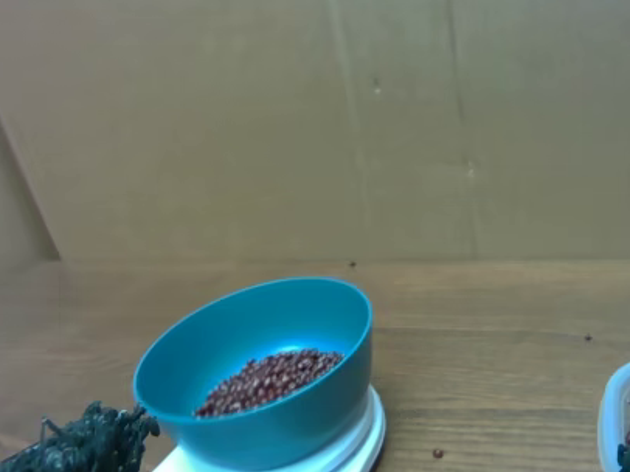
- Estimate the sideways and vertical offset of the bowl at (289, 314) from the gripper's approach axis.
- 3.5 in left; 6.0 in down
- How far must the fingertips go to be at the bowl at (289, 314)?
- about 13.7 in
